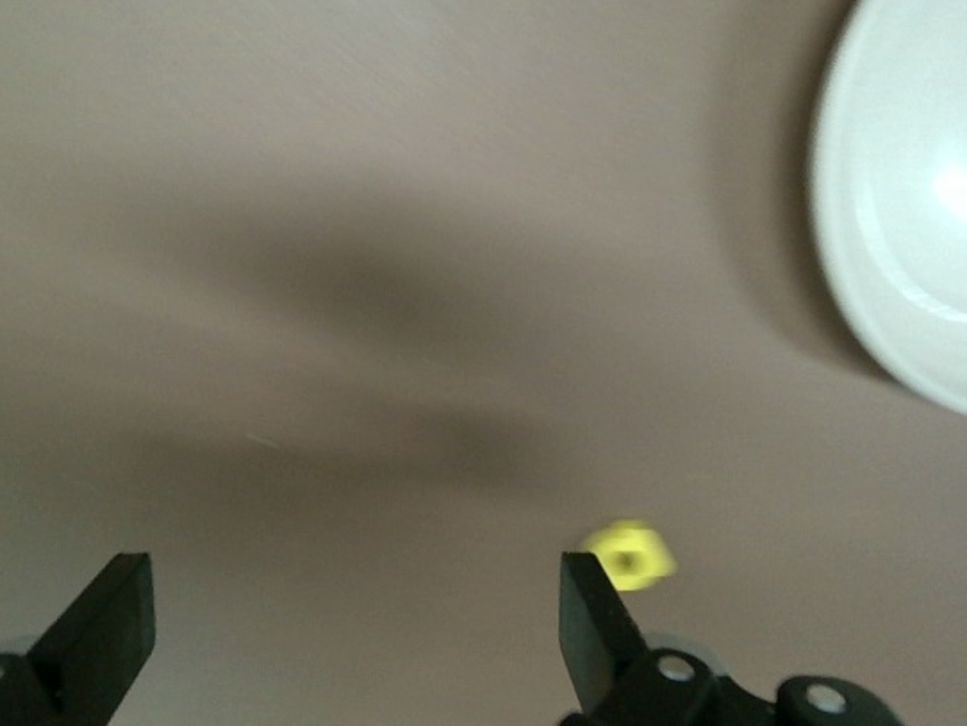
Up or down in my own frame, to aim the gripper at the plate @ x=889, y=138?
up

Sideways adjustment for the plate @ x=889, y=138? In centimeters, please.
right: 17.2 centimeters

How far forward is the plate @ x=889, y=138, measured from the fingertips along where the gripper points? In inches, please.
2.9 inches

